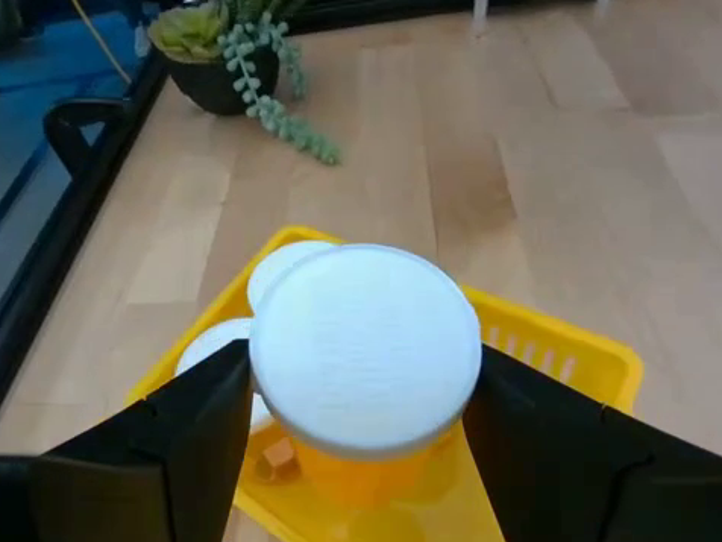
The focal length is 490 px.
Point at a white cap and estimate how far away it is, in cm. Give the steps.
Location: (364, 340)
Opposite edges: (251, 352), (480, 352)
Apparent size = 480 - 251 = 229 px
True size ≈ 4.3 cm
Distance from the camera = focal length * true size / apparent size = 490 * 4.3 / 229 = 9.2 cm
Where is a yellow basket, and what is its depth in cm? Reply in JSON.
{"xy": [442, 515], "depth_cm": 19.3}
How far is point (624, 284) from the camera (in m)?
0.246
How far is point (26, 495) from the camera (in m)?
0.036
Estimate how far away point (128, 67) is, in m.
2.539
